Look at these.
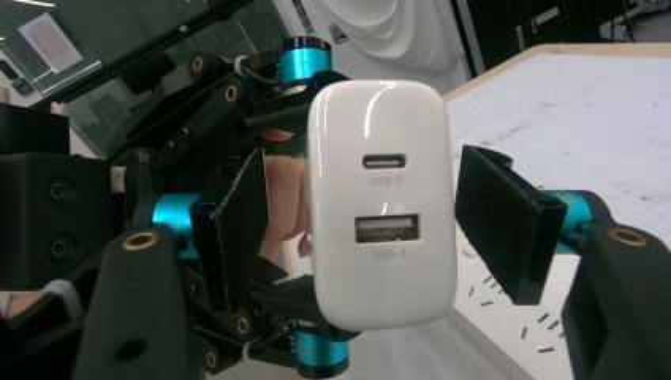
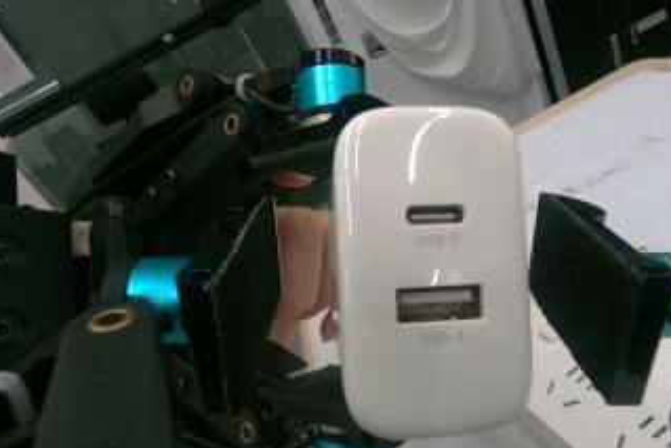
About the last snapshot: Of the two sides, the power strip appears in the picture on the right.
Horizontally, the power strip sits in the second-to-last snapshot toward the right.
